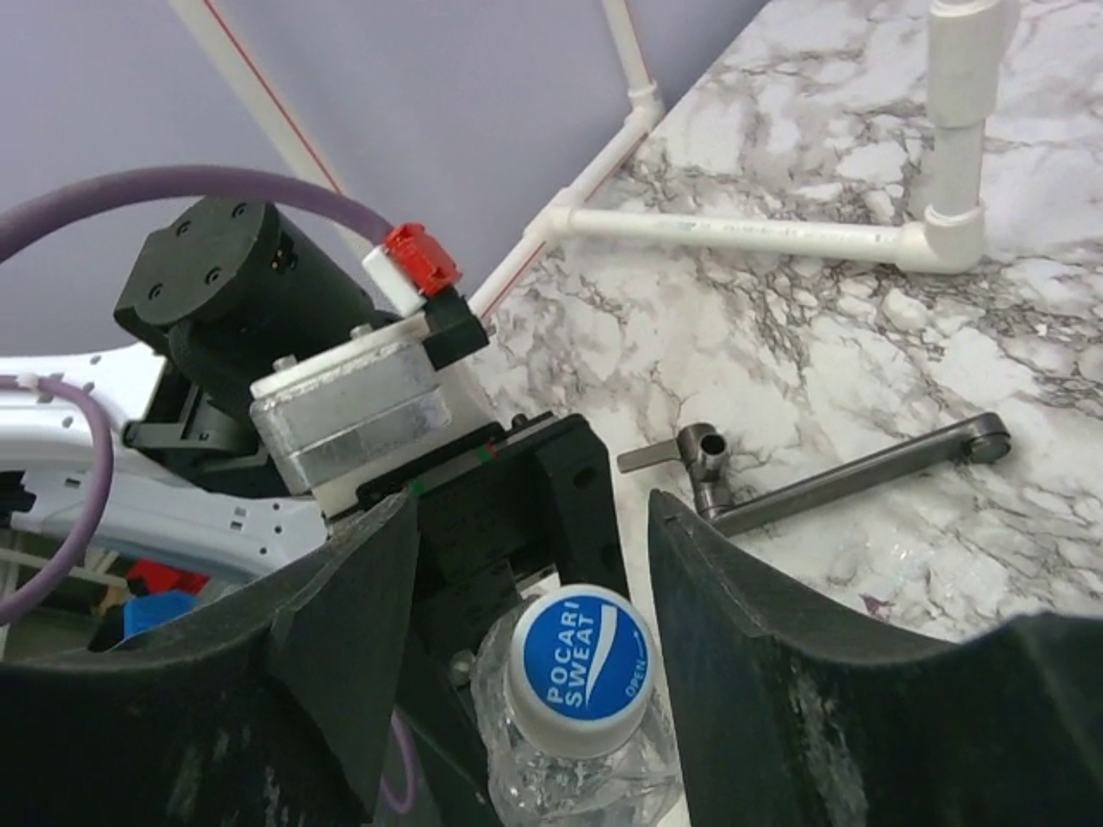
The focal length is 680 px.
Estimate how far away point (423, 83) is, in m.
0.647
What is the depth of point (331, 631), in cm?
9.1
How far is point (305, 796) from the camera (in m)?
0.082
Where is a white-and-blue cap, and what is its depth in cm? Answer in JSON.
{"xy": [579, 679], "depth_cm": 12.8}
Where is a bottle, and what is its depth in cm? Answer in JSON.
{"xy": [576, 731], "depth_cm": 12.5}
